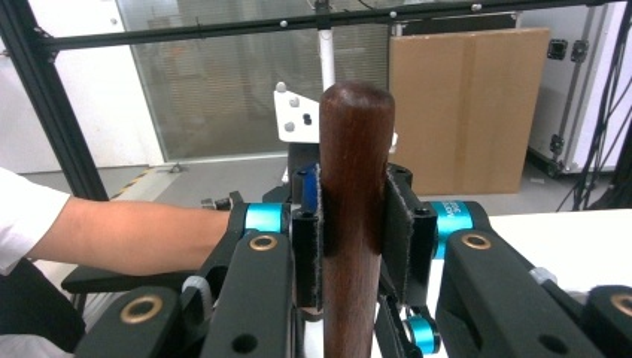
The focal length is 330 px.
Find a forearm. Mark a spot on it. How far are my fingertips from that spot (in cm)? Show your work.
Where the fingertips would meet: at (341, 197), depth ≈ 11.2 cm
Forearm: at (130, 237), depth ≈ 34.8 cm
Ahead = object depth − fingertip depth = 34.8 − 11.2 = 23.6 cm
Right of the fingertips ≈ -21.0 cm
Down from the fingertips ≈ 5.8 cm
Total distance = √(ahead² + right² + down²) = √(23.6² + (-21.0)² + 5.8²) = 32.1 cm
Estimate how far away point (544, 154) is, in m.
1.995
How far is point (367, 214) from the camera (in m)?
0.090
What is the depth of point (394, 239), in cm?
8.8
